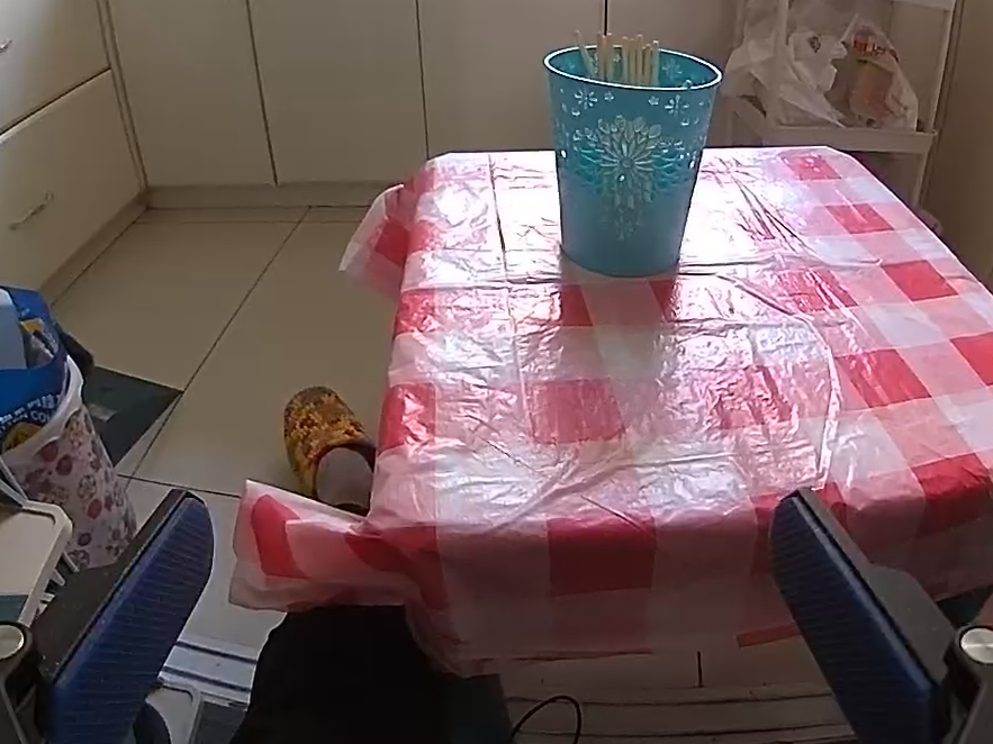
- 3D distance between the table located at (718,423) and the teal bucket located at (633,163): 195 mm
- grip width for the teal bucket: 113 mm
- the bag or the yellow patterned slipper farther away: the yellow patterned slipper
